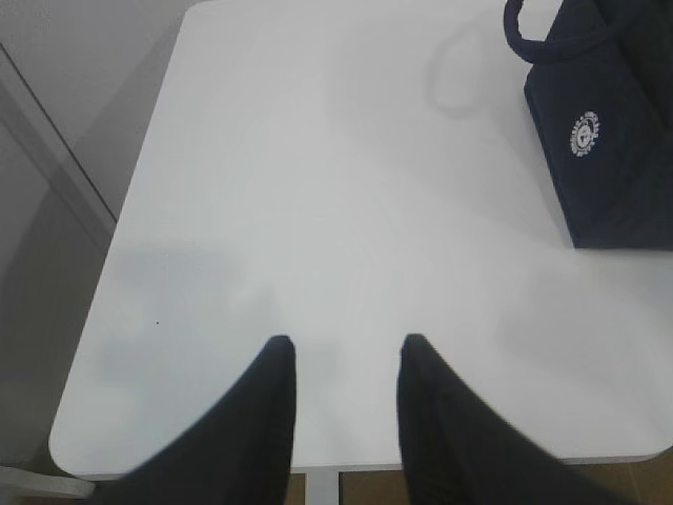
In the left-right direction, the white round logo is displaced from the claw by 16 cm right.
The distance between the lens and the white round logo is 36 cm.
